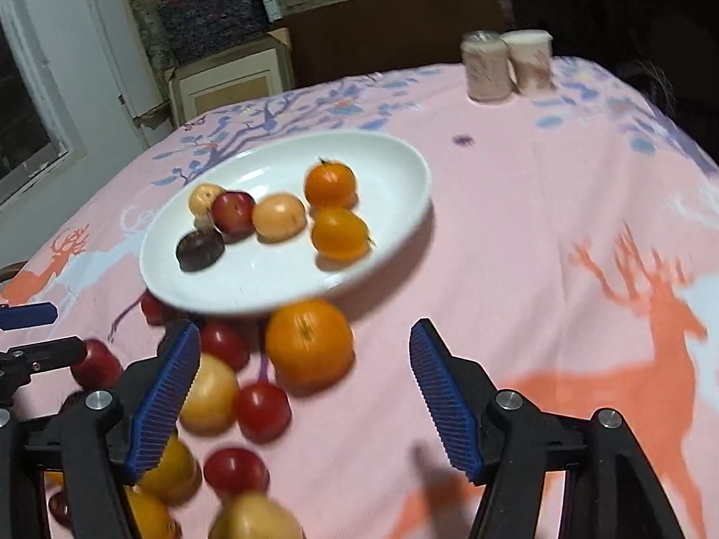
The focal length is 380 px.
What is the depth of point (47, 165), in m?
1.255
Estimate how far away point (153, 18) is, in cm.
154.0
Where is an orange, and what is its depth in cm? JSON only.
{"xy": [309, 337], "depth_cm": 18.4}
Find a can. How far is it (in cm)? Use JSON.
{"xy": [485, 52], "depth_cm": 40.9}
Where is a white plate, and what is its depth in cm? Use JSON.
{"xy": [258, 277], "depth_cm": 28.0}
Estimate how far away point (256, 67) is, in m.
1.424
